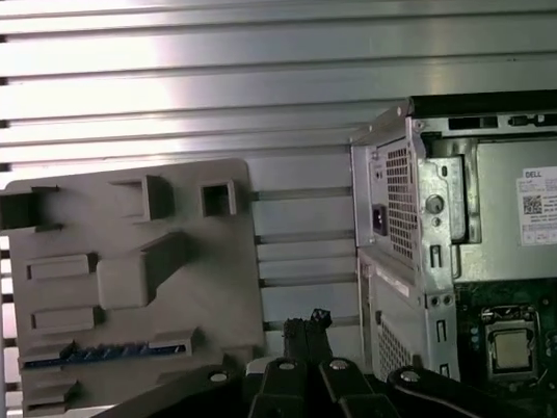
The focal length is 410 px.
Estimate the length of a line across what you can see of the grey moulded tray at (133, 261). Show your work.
Actual size ≈ 21.7 cm
Opposite edges: (14, 300), (256, 266)
Size in the image = sqrt((256 - 14)^2 + (300 - 266)^2) = 244 px
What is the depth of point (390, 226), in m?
0.31
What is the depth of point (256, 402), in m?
0.09
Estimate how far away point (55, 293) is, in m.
0.36
